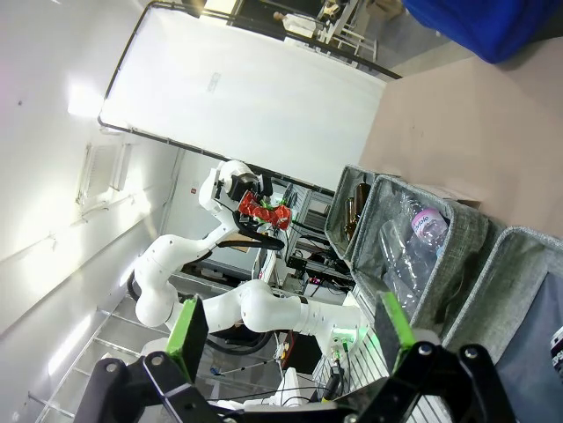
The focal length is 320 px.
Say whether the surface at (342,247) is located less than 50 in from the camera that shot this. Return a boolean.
true

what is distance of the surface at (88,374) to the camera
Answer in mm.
The depth is 2558 mm.

